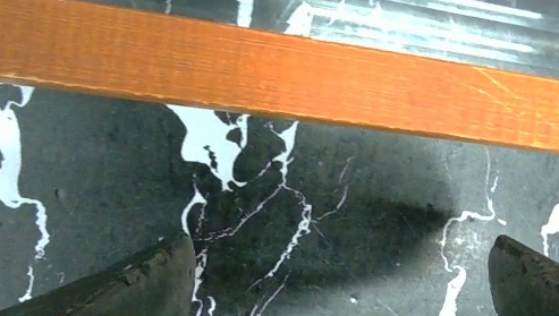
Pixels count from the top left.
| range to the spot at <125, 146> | 14.8 cm. |
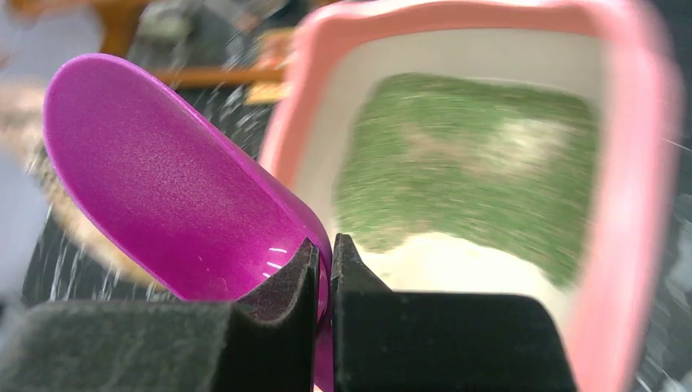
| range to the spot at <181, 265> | 13.6 cm. |
